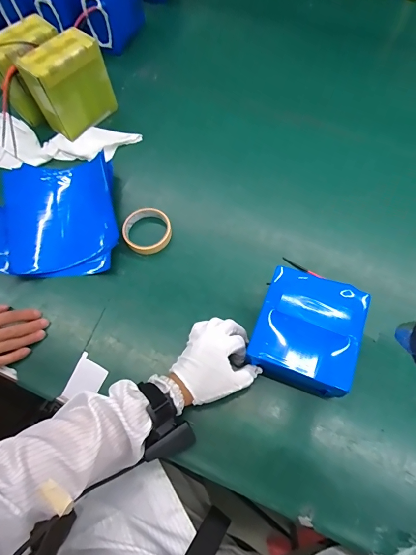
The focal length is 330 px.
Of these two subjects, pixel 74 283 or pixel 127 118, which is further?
pixel 127 118

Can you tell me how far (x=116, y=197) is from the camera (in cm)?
62.4

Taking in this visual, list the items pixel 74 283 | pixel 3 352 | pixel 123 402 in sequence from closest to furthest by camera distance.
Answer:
pixel 123 402
pixel 3 352
pixel 74 283

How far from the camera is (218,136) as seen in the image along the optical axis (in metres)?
0.70

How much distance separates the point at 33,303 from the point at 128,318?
0.533ft

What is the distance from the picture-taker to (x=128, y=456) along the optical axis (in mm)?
402

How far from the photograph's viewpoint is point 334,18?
83.4 centimetres

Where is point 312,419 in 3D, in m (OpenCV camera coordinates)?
(0.149, 0.203, 0.467)

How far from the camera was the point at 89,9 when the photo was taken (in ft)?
2.44

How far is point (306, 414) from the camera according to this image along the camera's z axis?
0.47 metres

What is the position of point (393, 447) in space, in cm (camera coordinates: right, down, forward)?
(25.4, 23.2, 44.3)

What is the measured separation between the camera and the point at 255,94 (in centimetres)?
71.4

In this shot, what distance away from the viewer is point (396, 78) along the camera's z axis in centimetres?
72.5

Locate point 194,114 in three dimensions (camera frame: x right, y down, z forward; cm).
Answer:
(-2.9, -34.9, 72.2)

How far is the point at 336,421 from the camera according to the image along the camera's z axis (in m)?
0.46

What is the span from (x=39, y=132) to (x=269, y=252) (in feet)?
1.95

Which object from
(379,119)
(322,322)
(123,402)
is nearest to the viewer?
(123,402)

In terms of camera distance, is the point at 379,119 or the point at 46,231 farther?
the point at 379,119

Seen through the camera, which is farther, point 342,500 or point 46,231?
point 46,231

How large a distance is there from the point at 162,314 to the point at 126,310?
62 mm

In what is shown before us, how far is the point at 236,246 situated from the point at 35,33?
1.839 feet

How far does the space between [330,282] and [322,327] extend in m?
0.07

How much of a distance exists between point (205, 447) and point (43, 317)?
0.33 metres
